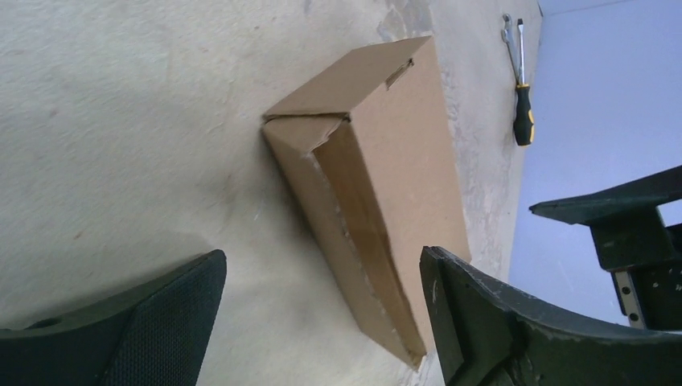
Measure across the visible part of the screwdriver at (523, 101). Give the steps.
Real size: about 20.1 cm
Edge pixels: (523, 24), (523, 145)
Size in the image = 145 - 24 = 121 px
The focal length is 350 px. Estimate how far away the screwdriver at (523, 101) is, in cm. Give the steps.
Depth = focal length * real size / size in the image = 350 * 20.1 / 121 = 58.1 cm
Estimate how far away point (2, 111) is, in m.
0.095
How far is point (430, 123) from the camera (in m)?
0.195
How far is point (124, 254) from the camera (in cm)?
12.3
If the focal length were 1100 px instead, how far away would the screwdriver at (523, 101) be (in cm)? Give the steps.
Depth = focal length * real size / size in the image = 1100 * 20.1 / 121 = 182.7 cm
